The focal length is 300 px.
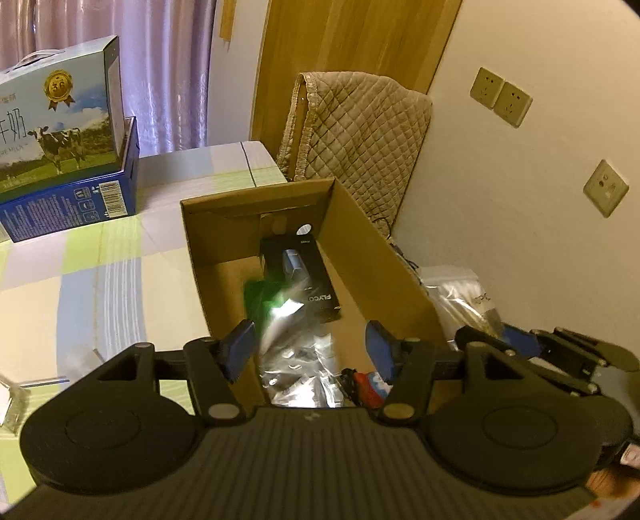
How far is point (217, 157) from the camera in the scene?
0.601 m

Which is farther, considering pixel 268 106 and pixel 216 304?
pixel 268 106

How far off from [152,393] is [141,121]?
4.967ft

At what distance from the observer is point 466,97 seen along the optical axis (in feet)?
2.073

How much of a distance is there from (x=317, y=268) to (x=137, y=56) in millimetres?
1282

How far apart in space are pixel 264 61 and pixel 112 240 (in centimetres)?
45.5

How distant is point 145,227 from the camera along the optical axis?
0.441 metres

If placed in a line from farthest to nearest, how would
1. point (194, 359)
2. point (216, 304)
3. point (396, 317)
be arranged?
1. point (216, 304)
2. point (396, 317)
3. point (194, 359)

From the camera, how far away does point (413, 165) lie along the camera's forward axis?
85.4cm

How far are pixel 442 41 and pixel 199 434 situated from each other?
91.6cm

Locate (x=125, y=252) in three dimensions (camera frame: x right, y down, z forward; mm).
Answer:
(-292, -3, 403)

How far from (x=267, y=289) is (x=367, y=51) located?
1.953 ft

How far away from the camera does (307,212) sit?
16.72 inches

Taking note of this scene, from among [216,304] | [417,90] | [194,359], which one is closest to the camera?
[194,359]

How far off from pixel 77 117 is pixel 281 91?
436mm

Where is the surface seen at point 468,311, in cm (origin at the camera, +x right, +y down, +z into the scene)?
(10.9, 4.0, 18.7)

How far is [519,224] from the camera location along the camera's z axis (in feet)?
1.947

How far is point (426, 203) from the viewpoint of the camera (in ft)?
2.839

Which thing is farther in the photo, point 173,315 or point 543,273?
point 543,273

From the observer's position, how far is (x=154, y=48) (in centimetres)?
93.0

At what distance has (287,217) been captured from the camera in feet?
1.358

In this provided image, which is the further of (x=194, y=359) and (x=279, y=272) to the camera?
(x=279, y=272)

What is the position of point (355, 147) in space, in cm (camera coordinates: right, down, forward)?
(10.9, -27.0, 72.2)
